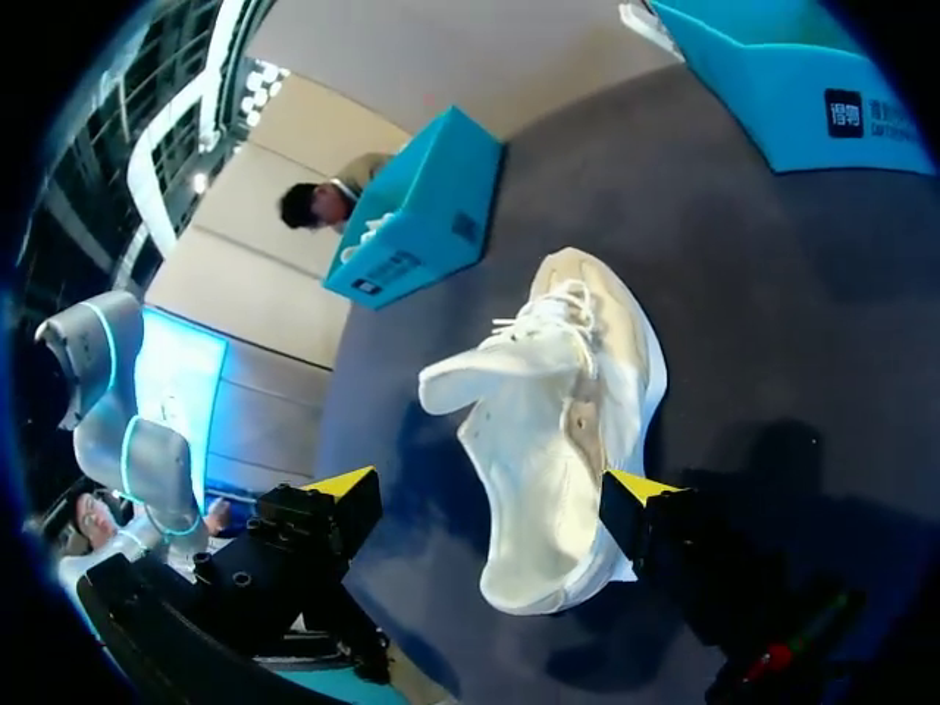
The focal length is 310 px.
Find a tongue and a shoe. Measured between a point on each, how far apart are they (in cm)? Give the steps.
Tongue: pixel (456, 382), depth ≈ 14.8 cm
Shoe: pixel (530, 458), depth ≈ 21.0 cm
Difference in the image plane ≈ 7.4 cm
Depth difference = 21.0 - 14.8 = 6.2 cm
Total distance = sqrt(difference in the image plane^2 + depth difference^2) = sqrt(7.4^2 + 6.2^2) = 9.7 cm
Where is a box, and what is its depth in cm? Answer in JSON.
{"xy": [435, 190], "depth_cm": 38.5}
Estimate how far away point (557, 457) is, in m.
0.22
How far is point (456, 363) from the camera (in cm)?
13.2
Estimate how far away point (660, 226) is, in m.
0.25
